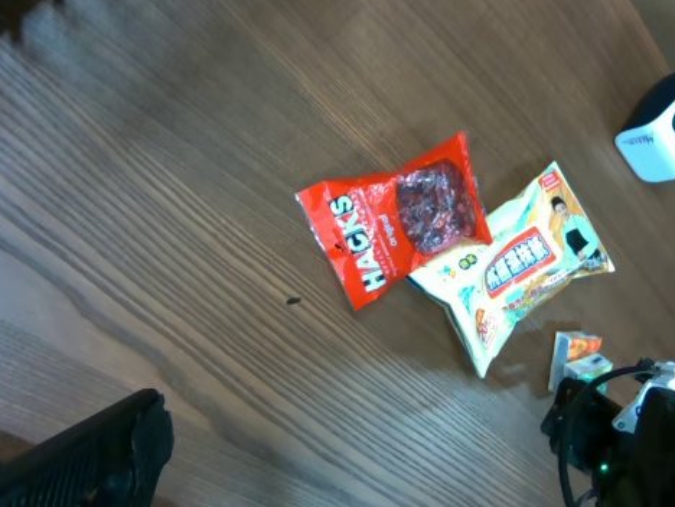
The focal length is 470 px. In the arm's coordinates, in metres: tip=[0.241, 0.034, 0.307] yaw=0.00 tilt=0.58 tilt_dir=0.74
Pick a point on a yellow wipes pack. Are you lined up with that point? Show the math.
Yellow wipes pack: pixel (492, 280)
Going straight down, the gripper lands at: (232, 260)
Offset right in the image: about 0.244 m
Offset up in the image: about -0.027 m
Image right, in the arm's axes = (cos(yaw), sin(yaw)) = (cos(0.00), sin(0.00)) = (1.000, 0.000)
Image up, in the arm's axes = (-sin(yaw), cos(yaw)) = (0.000, 1.000)
Move = offset right * image right + offset up * image up = 0.244 * (1.000, 0.000) + (-0.027) * (0.000, 1.000) = (0.244, -0.027) m
Target = tip + move = (0.241, 0.034) + (0.244, -0.027) = (0.485, 0.007) m
Distance to move = sqrt(0.244^2 + (-0.027)^2) = 0.245 m
Lined up (within 0.02 m)? 0.245 >= 0.02, so no
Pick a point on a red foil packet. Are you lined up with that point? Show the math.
Red foil packet: pixel (390, 218)
Going straight down, the gripper lands at: (232, 260)
Offset right in the image: about 0.128 m
Offset up in the image: about 0.035 m
Image right, in the arm's axes = (cos(yaw), sin(yaw)) = (cos(0.00), sin(0.00)) = (1.000, 0.000)
Image up, in the arm's axes = (-sin(yaw), cos(yaw)) = (0.000, 1.000)
Move = offset right * image right + offset up * image up = 0.128 * (1.000, 0.000) + 0.035 * (0.000, 1.000) = (0.128, 0.035) m
Target = tip + move = (0.241, 0.034) + (0.128, 0.035) = (0.369, 0.069) m
Distance to move = sqrt(0.128^2 + 0.035^2) = 0.133 m
Lined up (within 0.02 m)? 0.133 >= 0.02, so no
